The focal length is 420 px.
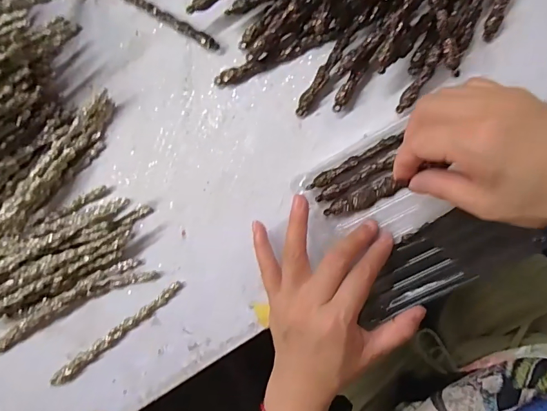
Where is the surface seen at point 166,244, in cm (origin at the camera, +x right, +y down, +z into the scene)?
(-9.5, 3.6, 40.3)

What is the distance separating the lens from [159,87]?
0.41 m

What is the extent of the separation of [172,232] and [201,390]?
1.217 feet

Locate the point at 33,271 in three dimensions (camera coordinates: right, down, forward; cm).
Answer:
(-20.9, 5.8, 40.4)

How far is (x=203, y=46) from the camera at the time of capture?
394mm

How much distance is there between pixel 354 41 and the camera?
1.133 ft

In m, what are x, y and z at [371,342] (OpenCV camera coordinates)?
(0.078, 0.106, 0.322)

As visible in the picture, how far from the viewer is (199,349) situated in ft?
1.28

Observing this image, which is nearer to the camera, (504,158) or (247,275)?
(504,158)

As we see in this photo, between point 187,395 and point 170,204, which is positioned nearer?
point 170,204

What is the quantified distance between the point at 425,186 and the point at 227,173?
0.610 feet

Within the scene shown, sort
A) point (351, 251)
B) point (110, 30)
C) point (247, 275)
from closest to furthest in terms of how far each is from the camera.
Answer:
point (351, 251), point (247, 275), point (110, 30)

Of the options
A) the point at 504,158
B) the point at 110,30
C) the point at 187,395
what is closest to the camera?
the point at 504,158

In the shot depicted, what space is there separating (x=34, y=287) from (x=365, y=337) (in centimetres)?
29.7

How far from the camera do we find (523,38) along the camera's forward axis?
1.058 ft

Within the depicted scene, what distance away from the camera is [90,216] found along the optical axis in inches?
15.80

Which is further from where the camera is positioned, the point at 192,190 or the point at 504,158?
the point at 192,190

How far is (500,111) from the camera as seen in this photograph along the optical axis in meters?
0.22

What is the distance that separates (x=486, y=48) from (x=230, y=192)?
0.825 feet

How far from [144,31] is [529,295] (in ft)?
1.56

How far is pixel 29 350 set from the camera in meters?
0.44

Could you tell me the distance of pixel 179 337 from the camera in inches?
15.49

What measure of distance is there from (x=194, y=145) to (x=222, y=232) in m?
0.09
